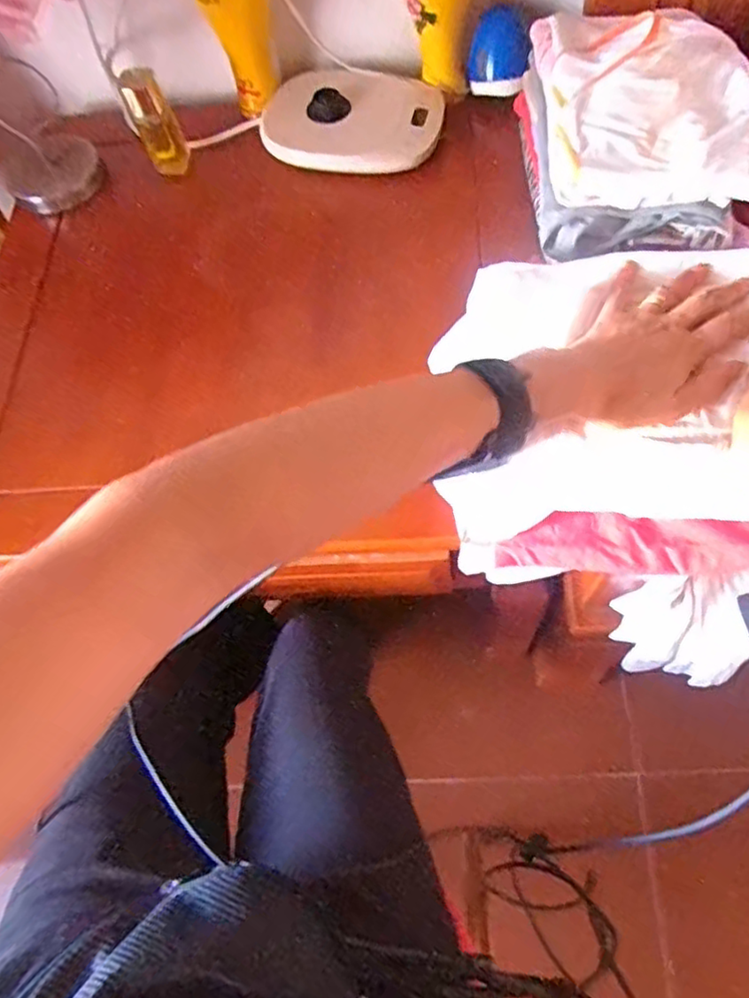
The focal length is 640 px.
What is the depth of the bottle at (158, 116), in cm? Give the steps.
Opposite edges: (128, 68), (180, 176)
True span: about 14.8 cm
Span in pixels = sqrt((180 - 128)^2 + (176 - 68)^2) = 120 px
Distance from the camera = focal length * true span / span in pixels = 640 * 14.8 / 120 = 78.9 cm
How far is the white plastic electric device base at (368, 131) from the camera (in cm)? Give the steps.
Opposite edges: (262, 112), (440, 132)
True span: about 22.5 cm
Span in pixels = sqrt((440 - 262)^2 + (132 - 112)^2) = 179 px
Distance from the camera = focal length * true span / span in pixels = 640 * 22.5 / 179 = 80.4 cm
